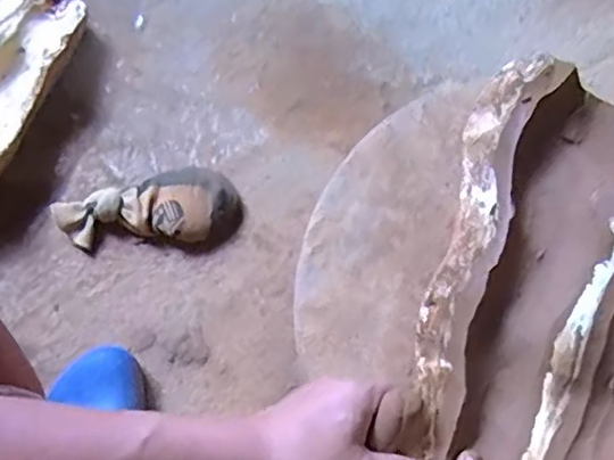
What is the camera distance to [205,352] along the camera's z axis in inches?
30.29

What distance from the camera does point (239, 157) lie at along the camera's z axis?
0.842 m

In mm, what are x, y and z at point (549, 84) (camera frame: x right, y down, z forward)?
(187, -112, 492)

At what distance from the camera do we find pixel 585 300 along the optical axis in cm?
44.6

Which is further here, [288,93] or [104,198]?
[288,93]

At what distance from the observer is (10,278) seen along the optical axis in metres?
0.783

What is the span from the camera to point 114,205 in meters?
0.779

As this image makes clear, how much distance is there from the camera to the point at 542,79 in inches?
19.40

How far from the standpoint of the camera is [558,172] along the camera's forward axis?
507mm

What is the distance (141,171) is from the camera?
2.748 feet

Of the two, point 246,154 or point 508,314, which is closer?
point 508,314

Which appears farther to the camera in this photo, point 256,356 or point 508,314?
point 256,356

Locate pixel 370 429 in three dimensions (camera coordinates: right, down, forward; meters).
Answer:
(0.042, 0.132, 0.423)

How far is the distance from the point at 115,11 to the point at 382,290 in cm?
62.0

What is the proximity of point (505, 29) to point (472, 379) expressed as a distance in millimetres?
622

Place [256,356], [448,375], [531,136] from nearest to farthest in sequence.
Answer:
[448,375] → [531,136] → [256,356]

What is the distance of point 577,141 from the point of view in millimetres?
514

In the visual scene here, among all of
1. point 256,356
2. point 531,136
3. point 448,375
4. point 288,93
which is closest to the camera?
point 448,375

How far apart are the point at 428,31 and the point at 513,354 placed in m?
0.587

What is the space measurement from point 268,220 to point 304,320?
340 millimetres

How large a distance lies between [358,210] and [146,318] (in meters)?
0.365

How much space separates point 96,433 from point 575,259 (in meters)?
0.345

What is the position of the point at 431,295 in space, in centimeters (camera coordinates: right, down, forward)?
(8.7, 4.6, 44.6)
